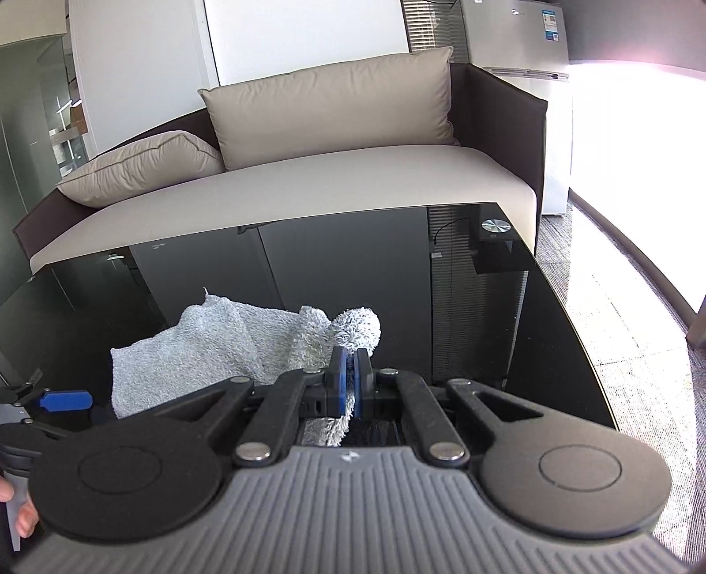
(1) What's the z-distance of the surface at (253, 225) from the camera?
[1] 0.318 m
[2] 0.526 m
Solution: 2
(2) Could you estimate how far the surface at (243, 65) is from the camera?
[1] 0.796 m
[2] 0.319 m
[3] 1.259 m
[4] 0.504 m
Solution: 3
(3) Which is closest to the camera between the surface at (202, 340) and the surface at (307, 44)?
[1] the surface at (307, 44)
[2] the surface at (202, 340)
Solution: 2
